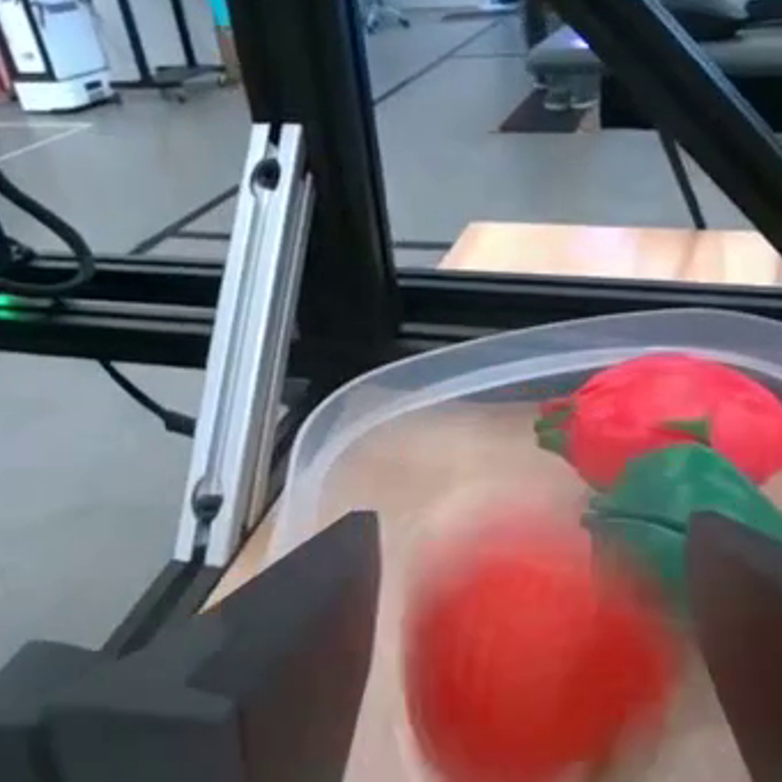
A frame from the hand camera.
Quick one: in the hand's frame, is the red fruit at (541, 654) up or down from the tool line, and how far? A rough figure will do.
Move 0.03 m down.

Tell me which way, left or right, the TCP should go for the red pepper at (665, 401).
Pretty sure it's right.

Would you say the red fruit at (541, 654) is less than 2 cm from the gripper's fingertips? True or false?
false

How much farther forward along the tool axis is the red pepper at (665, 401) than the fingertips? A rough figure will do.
0.10 m more.

